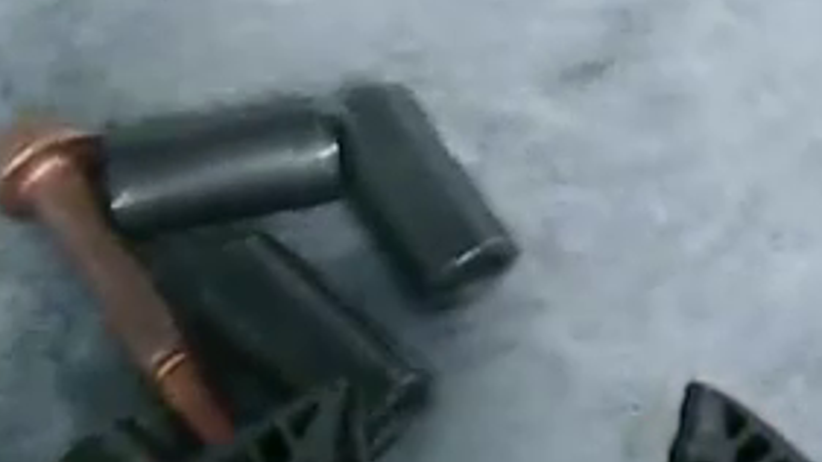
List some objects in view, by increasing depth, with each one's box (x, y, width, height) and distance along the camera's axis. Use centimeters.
- black cylinder: [143, 225, 290, 228]; 18.9 cm
- black cylinder: [339, 85, 179, 222]; 19.3 cm
- black cylinder: [105, 96, 237, 141]; 19.8 cm

